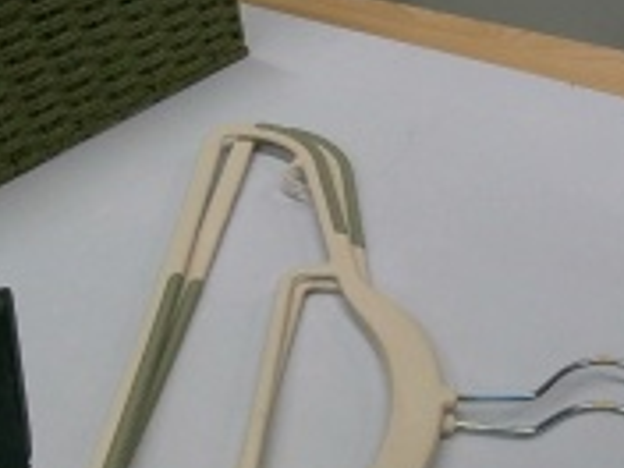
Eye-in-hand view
Query: Which is more close to camera, the surface at (331, 136) or the surface at (533, 221)?
Result: The surface at (533, 221).
Query: Is the surface at (469, 97) at a shallower depth than the surface at (186, 370)?
Result: Nope.
Query: Between the surface at (597, 427) and the surface at (342, 249), which is at greater depth?
Result: The surface at (342, 249).
Query: Is the surface at (182, 285) out past 60 cm from the camera?
Result: Nope.
Query: How far is the surface at (186, 370) from the surface at (182, 285) (centimetres)?
Result: Roughly 5.4 cm.
Query: What's the 3D distance the surface at (342, 249) to the surface at (331, 136) (centimetres)?
Result: Roughly 11.3 cm.
